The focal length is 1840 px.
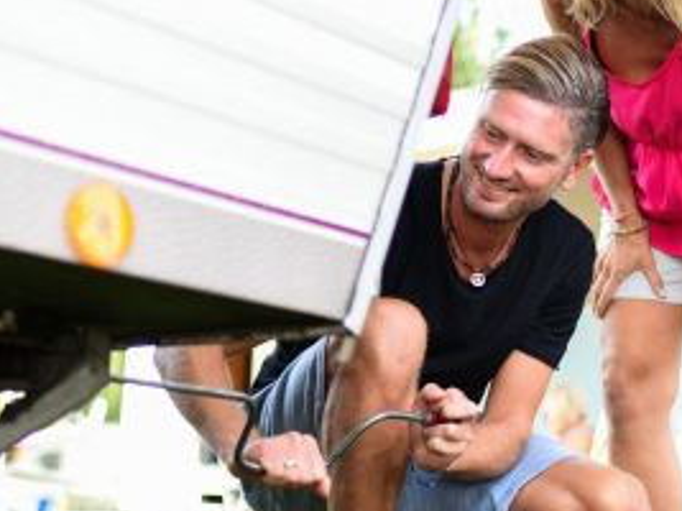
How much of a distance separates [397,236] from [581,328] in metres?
5.63

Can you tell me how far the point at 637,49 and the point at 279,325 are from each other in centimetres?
121

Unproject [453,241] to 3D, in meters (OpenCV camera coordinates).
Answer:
(0.20, -0.03, 3.33)

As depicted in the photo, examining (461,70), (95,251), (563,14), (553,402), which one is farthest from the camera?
(461,70)

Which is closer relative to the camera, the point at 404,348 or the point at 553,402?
the point at 404,348

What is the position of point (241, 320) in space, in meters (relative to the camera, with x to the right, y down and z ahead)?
(-0.15, 0.10, 2.73)

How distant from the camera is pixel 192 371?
3112 millimetres

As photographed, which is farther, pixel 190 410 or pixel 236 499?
pixel 236 499

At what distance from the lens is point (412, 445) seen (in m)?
3.17

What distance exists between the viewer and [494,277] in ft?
10.9

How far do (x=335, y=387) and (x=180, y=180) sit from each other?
0.85 m

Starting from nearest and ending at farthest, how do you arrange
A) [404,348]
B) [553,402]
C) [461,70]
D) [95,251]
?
[95,251]
[404,348]
[553,402]
[461,70]

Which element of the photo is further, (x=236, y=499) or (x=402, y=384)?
(x=236, y=499)

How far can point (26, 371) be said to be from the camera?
2.75 metres

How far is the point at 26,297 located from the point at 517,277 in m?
1.05

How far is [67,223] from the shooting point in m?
2.24

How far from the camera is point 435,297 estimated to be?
3314mm

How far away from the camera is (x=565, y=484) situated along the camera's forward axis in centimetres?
332

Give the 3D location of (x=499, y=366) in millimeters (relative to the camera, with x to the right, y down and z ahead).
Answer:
(286, 201, 3332)

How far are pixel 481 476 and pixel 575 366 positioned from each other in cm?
565

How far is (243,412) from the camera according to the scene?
3369mm

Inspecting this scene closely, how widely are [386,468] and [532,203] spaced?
1.73ft

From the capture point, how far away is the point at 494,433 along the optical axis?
3.25m
